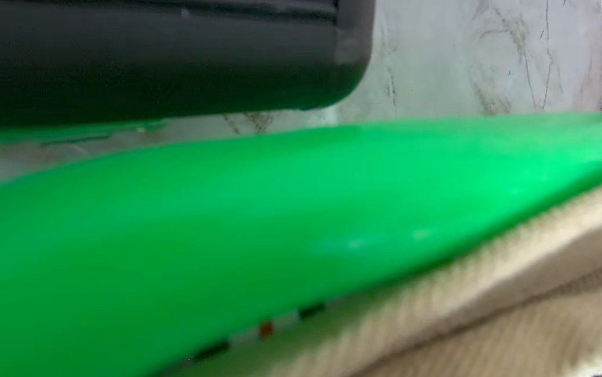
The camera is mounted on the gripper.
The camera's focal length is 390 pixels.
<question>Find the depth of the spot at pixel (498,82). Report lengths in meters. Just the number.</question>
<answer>0.198</answer>
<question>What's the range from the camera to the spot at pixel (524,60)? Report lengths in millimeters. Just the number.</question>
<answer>206</answer>
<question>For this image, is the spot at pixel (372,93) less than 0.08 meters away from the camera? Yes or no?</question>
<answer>no</answer>
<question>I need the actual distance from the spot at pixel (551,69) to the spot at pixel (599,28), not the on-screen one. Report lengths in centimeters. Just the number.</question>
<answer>6.1</answer>
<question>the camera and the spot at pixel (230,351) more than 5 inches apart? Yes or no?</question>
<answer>no</answer>
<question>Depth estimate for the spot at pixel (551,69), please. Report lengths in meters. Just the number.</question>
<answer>0.225</answer>
